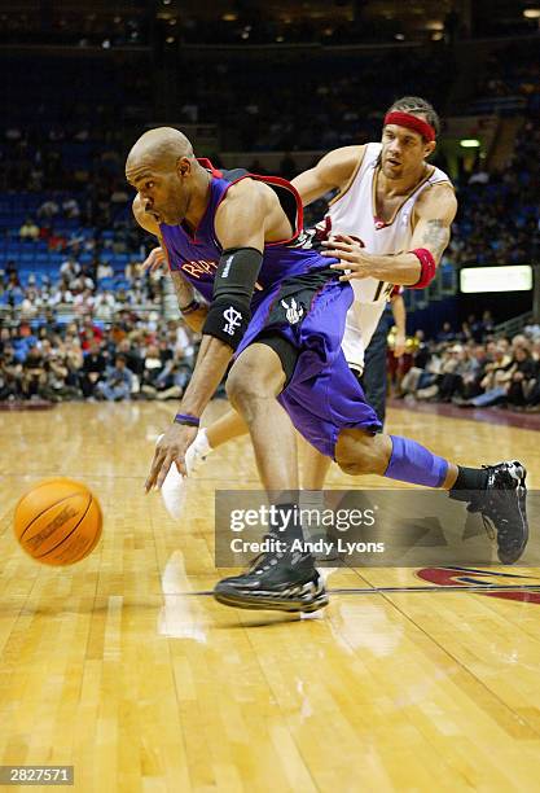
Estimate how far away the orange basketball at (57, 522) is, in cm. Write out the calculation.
Opposite edges: (13, 522), (102, 522)
True span ≈ 28.3 cm
Span in the image = 102 − 13 = 89 px
Focal length ≈ 1030 px
Depth = focal length × true span ÷ span in the image = 1030 × 28.3 ÷ 89 = 327.5 cm
